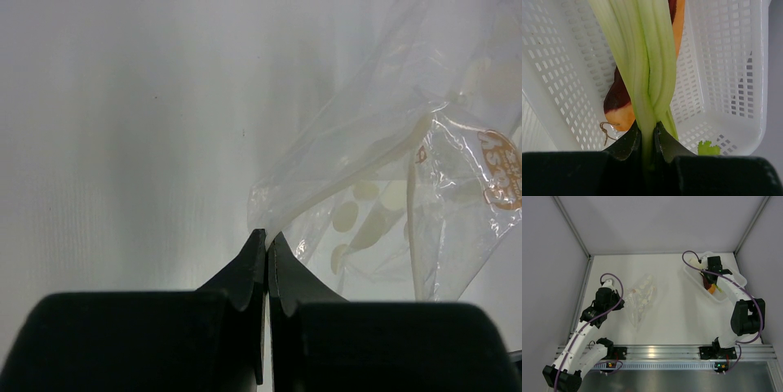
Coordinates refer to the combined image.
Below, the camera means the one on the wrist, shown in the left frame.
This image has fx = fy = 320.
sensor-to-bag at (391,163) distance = 355 millimeters
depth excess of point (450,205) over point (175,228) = 86 millimeters
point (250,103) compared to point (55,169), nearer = Point (55,169)
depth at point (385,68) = 359 millimeters
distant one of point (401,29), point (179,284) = Point (401,29)
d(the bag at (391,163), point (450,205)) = 96 millimeters
